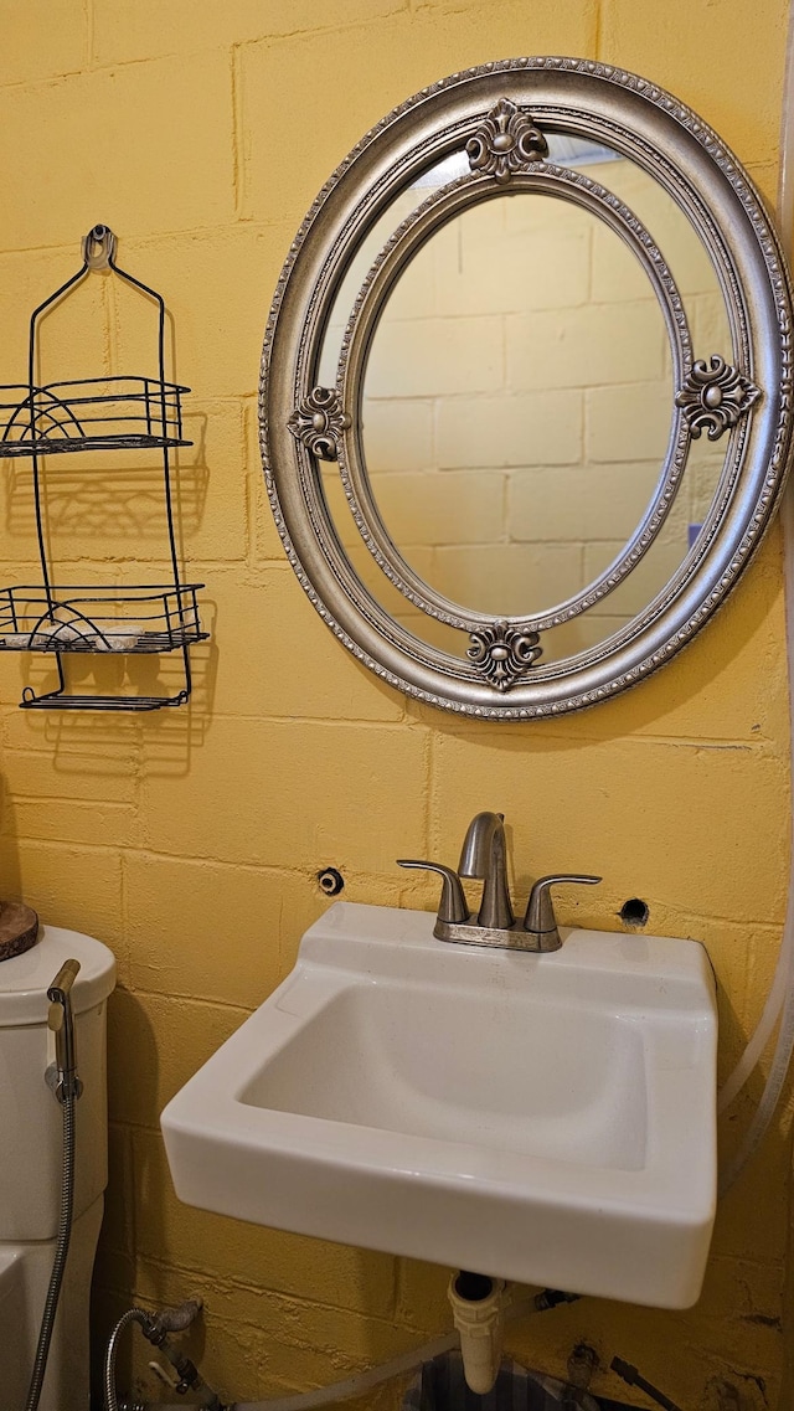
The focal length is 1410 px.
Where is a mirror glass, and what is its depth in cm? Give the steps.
Position in the image: (527, 403)
Edges: (455, 653), (562, 137)
Span in pixels = √((562 - 455)² + (653 - 137)²) = 527 px
Physical span ≈ 61.1 cm
Distance from the camera = focal length × physical span / span in pixels = 1410 × 61.1 / 527 = 163.5 cm
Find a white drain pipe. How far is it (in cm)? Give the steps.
Position in the image: (478, 1325)
Edges: (475, 1275), (483, 1396)
Span in pixels = √((483 - 475)² + (1396 - 1275)²) = 121 px
Physical span ≈ 12.3 cm
Distance from the camera = focal length × physical span / span in pixels = 1410 × 12.3 / 121 = 143.3 cm
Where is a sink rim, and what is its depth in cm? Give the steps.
Position in the image: (449, 1162)
Edges: (165, 1111), (715, 1115)
Span in pixels = √((715 - 165)² + (1115 - 1111)²) = 550 px
Physical span ≈ 52.3 cm
Distance from the camera = focal length × physical span / span in pixels = 1410 × 52.3 / 550 = 134.1 cm
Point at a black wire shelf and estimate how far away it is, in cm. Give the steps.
Position in the image: (99, 701)
Edges: (20, 701), (187, 700)
Span in pixels = √((187 - 20)² + (701 - 700)²) = 167 px
Physical span ≈ 22.1 cm
Distance from the camera = focal length × physical span / span in pixels = 1410 × 22.1 / 167 = 186.6 cm
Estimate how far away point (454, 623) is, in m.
1.680
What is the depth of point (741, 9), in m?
1.524
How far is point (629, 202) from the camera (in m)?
1.576
